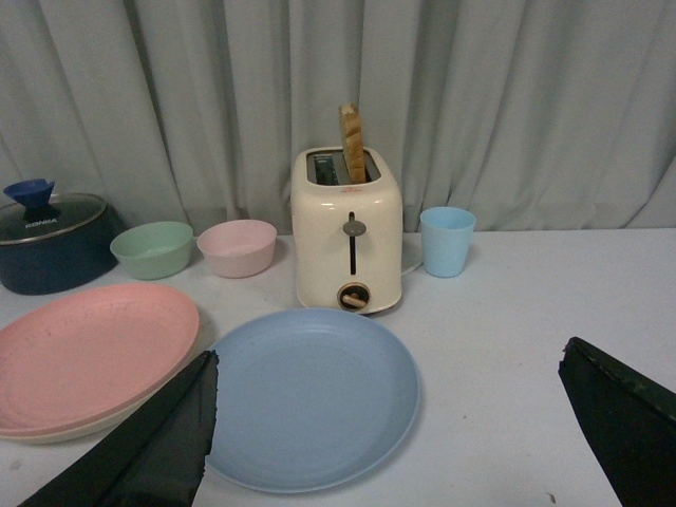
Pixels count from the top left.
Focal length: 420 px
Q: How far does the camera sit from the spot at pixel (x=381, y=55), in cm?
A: 55.1
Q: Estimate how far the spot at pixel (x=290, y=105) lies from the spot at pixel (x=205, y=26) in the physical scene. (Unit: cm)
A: 14.6
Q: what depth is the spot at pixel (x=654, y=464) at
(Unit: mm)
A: 70
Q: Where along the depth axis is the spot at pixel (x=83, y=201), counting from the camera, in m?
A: 0.639
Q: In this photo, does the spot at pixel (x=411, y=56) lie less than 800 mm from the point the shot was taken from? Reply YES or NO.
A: YES
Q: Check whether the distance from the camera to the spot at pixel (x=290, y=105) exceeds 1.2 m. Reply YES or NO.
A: NO
